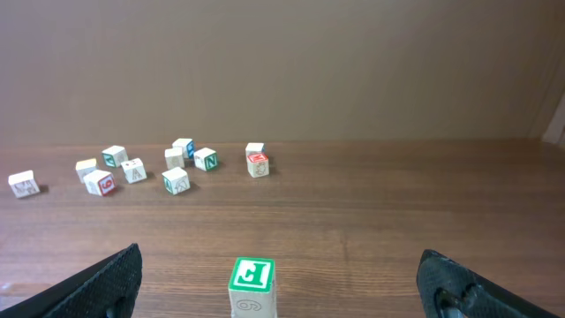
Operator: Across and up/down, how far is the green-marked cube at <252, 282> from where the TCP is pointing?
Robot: Left: 2.0 cm; down: 9.1 cm
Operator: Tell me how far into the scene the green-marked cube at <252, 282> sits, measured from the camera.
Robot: 20.1 cm
